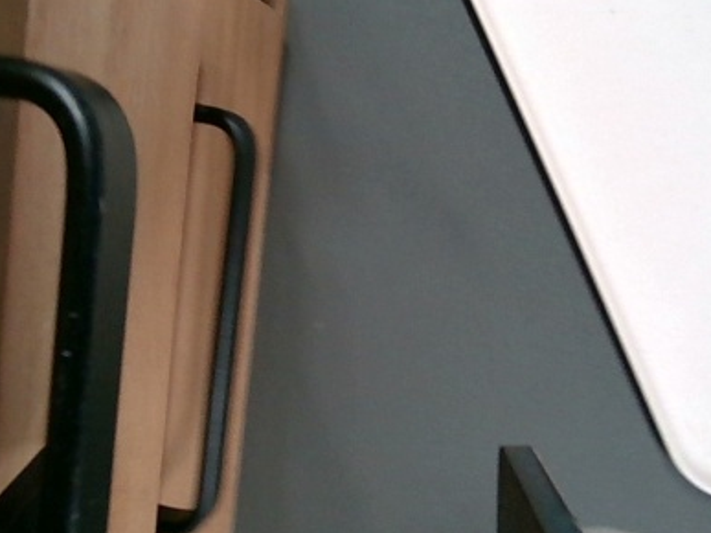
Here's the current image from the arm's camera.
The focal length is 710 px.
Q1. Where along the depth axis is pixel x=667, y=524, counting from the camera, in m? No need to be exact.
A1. 0.38 meters.

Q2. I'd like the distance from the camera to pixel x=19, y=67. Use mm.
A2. 124 millimeters.

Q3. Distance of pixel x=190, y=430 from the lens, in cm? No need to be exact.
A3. 29 centimeters.

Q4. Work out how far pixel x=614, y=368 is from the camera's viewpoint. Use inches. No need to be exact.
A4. 15 inches.

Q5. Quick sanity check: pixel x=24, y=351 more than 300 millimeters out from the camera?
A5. No.

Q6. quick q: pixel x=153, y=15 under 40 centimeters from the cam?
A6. Yes.

